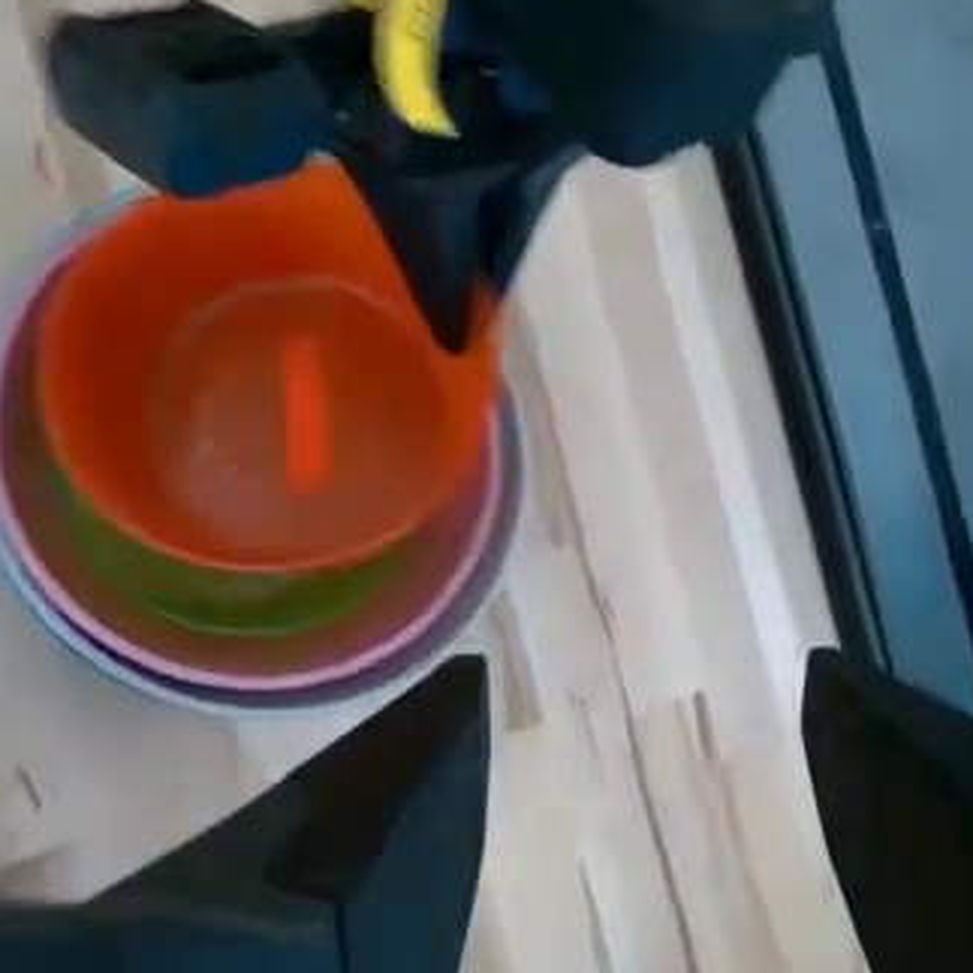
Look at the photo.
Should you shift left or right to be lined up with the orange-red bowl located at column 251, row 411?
left
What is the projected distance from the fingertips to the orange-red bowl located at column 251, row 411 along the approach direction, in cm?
19.7 centimetres
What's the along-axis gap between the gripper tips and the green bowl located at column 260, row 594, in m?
0.173 metres
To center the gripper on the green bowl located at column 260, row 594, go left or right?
left
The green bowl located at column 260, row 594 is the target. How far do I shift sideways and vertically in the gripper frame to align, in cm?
left 10.6 centimetres; down 6.7 centimetres
